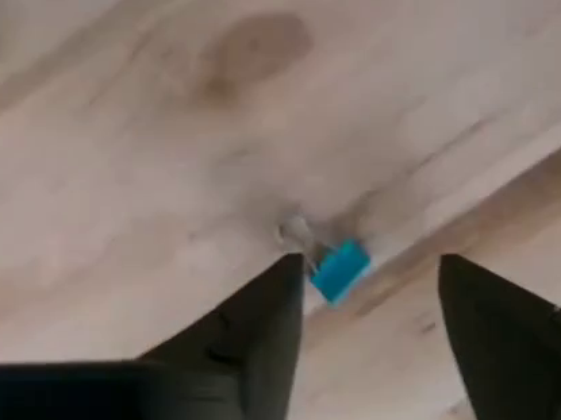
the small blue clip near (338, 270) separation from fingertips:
1.0 cm
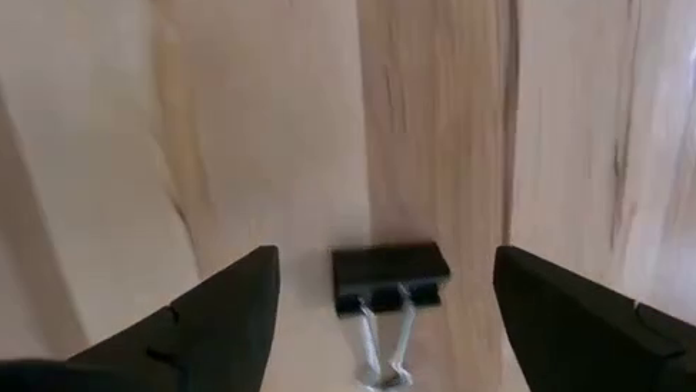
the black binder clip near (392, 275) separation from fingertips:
2.9 cm
